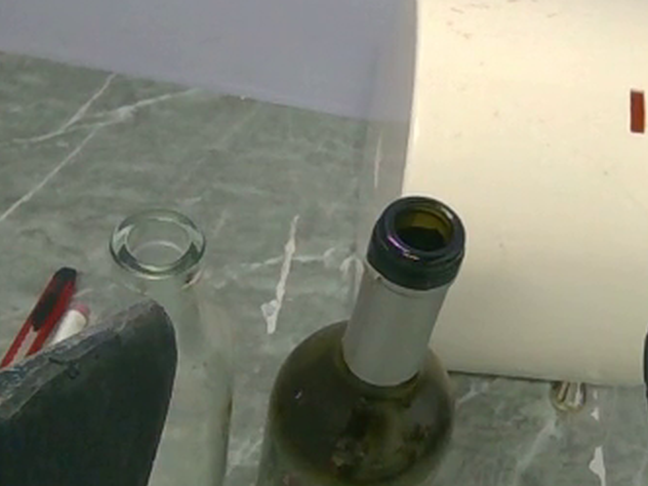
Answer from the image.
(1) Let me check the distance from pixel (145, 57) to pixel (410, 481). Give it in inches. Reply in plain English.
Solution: Looks like 19.0 inches.
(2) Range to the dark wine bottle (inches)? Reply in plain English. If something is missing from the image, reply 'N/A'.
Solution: Somewhere near 12.4 inches.
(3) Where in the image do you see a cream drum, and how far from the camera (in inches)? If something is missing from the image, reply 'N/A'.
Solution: (572, 211), 15.1 inches
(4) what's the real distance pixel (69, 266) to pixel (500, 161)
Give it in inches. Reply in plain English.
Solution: approx 12.7 inches
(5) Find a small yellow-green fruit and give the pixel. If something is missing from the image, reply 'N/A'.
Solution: N/A
